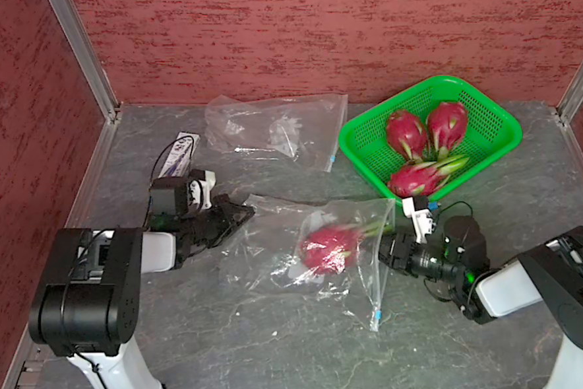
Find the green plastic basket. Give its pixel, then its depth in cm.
(492, 131), 113.0 cm
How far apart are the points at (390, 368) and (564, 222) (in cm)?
50.3
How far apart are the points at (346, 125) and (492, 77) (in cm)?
40.3
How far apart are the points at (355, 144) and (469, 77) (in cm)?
34.1
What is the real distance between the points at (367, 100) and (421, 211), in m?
0.451
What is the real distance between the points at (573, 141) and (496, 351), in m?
0.644
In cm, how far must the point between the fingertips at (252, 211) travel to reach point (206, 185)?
10.9
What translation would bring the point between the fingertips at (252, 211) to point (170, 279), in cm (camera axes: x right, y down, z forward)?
-15.8, 12.8, -3.3
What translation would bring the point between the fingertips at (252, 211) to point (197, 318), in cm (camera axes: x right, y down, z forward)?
-9.2, 18.9, -8.0
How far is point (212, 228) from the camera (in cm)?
86.9
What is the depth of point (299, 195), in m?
1.064
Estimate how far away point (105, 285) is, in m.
0.507
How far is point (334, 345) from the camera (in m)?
0.864
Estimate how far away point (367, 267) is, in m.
0.862
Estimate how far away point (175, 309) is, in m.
0.901
